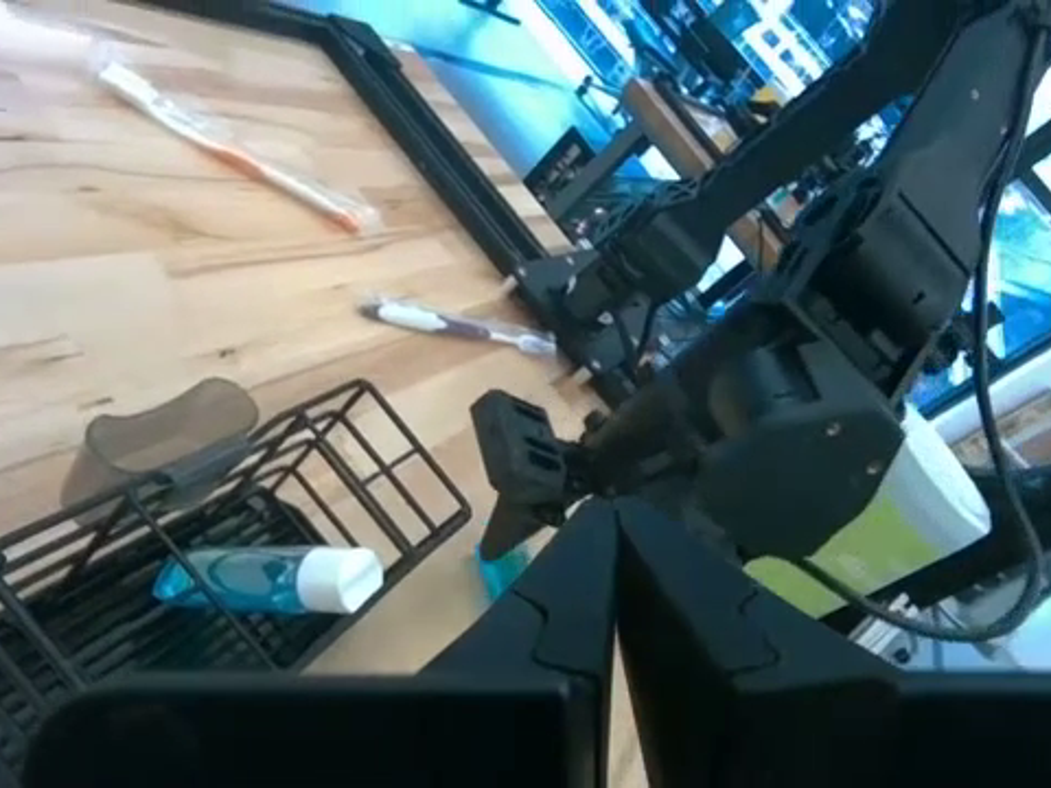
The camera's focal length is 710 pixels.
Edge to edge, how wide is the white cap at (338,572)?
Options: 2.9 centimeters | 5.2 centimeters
2.9 centimeters
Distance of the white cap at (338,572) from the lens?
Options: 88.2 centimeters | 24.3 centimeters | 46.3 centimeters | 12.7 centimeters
24.3 centimeters
